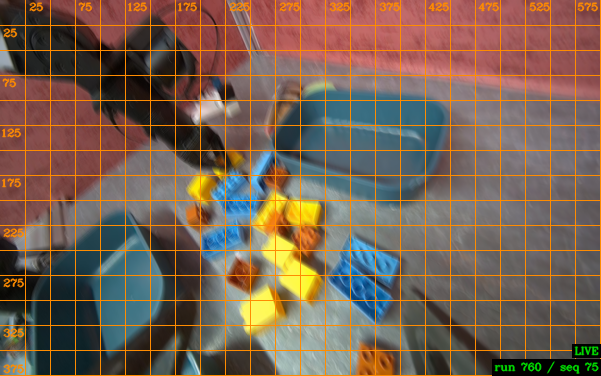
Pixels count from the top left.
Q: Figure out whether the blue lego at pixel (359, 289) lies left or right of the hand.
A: right
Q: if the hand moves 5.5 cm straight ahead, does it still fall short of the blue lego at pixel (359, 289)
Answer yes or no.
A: yes
